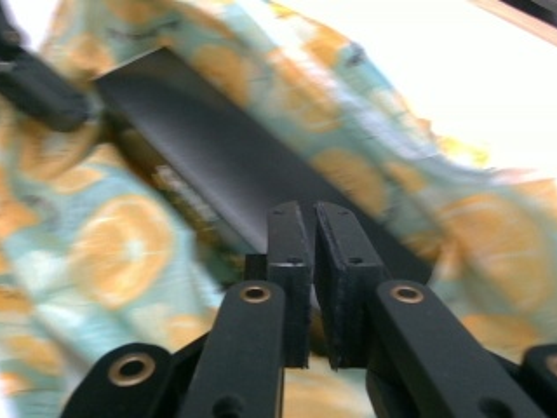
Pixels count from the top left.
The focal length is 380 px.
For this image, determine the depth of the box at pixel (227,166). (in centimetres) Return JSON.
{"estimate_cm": 17}
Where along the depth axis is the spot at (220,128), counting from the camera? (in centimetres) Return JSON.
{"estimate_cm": 18}
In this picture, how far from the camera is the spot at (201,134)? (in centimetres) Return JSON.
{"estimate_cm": 18}
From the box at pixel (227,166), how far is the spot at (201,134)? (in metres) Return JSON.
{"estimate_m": 0.02}
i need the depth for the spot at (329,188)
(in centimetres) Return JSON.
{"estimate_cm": 17}
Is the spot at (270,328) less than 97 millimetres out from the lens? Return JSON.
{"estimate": true}
